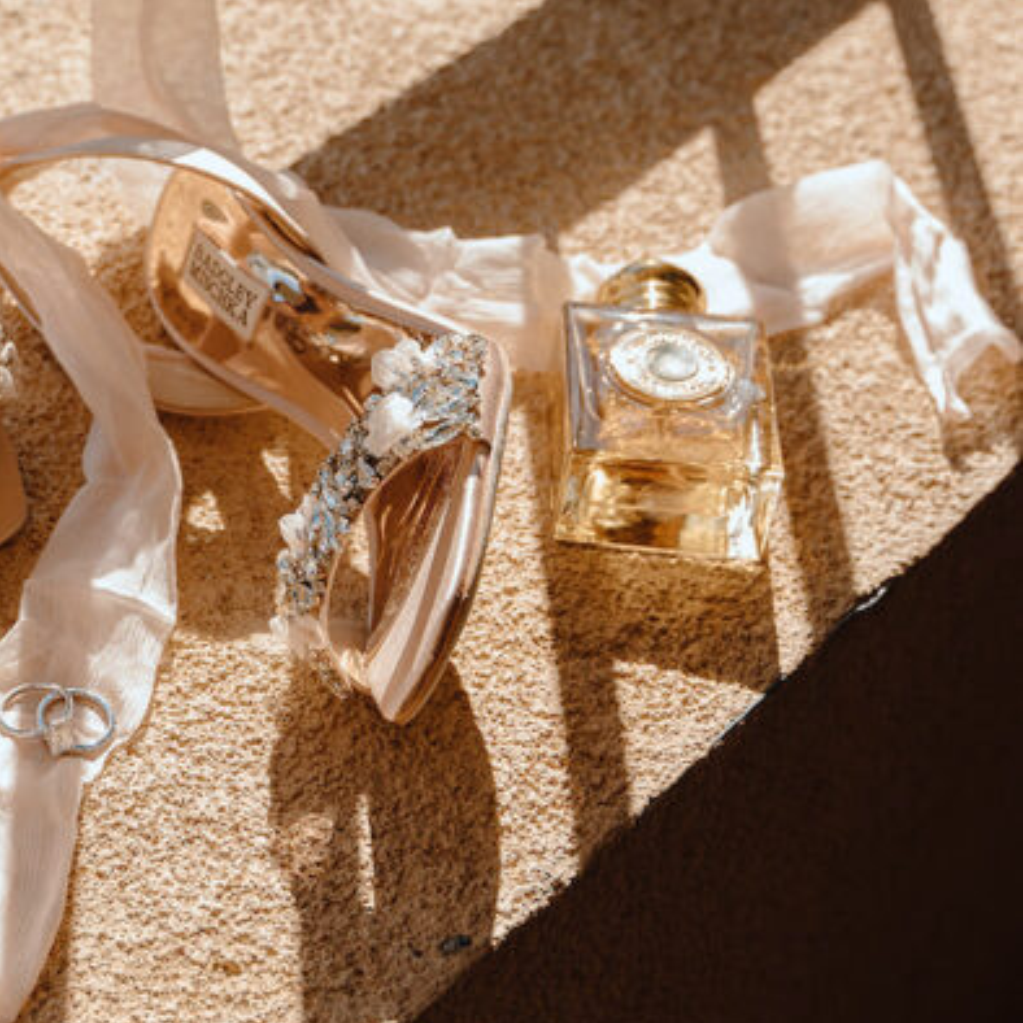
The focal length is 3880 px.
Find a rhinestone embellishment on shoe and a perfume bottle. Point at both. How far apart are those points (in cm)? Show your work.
Rhinestone embellishment on shoe: pixel (367, 460), depth: about 91.4 cm
Perfume bottle: pixel (665, 424), depth: about 96.2 cm
Gap across the image: about 7.7 cm
Depth gap = 96.2 - 91.4 = 4.8 cm
Total distance = sqrt(gap across the image^2 + depth gap^2) = sqrt(7.7^2 + 4.8^2) = 9.1 cm
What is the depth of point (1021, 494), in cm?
104.3
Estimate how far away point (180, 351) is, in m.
1.02
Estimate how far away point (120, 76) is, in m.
1.04
